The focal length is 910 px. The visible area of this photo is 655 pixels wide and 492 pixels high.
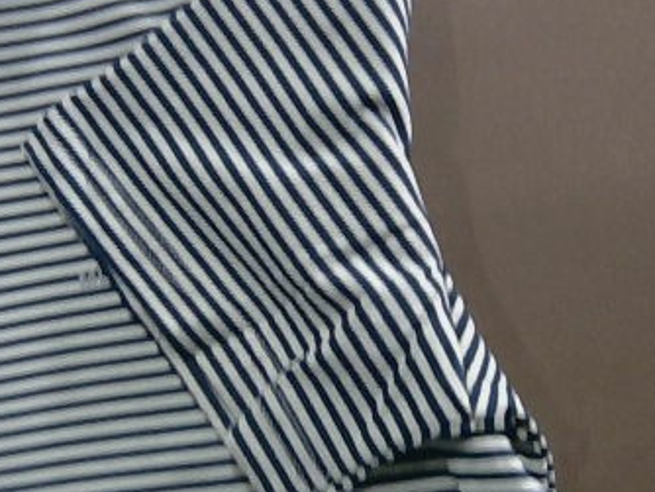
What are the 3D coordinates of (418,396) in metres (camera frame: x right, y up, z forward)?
(0.028, -0.046, 0.274)

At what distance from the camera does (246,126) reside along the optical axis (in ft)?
1.014

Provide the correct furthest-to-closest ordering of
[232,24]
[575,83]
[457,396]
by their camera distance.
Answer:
[232,24]
[575,83]
[457,396]

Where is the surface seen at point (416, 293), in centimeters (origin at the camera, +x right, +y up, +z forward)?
(2.8, -1.5, 28.1)

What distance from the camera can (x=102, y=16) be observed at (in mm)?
326

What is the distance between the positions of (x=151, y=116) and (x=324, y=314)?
93 mm

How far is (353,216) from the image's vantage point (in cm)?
28.9

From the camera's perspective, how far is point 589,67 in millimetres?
291

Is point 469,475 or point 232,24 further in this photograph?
point 232,24

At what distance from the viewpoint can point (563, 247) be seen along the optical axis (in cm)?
28.4

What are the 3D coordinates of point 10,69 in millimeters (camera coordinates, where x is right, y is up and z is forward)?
(-113, 62, 330)

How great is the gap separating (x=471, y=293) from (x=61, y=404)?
5.58 inches

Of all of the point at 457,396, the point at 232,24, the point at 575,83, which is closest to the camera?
the point at 457,396

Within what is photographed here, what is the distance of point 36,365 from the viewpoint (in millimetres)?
307

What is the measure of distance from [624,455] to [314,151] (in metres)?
0.136

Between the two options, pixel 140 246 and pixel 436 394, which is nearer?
pixel 436 394

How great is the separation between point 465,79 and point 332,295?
83 mm

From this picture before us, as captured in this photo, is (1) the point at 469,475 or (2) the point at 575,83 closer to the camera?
(1) the point at 469,475

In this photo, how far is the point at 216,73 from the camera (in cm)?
31.5

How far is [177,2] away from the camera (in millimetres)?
322

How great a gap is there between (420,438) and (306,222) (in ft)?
0.253

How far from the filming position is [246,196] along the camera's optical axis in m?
0.297

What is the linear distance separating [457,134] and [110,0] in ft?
0.429
